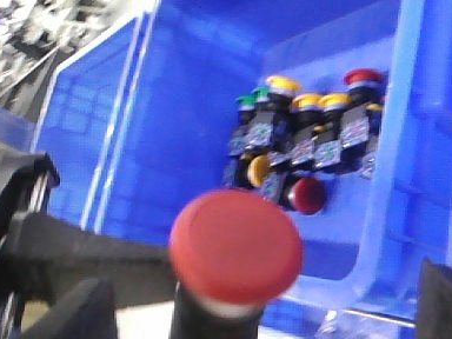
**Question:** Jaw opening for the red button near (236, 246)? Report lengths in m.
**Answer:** 0.038 m

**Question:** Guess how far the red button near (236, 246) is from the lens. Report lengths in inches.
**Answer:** About 6.4 in.

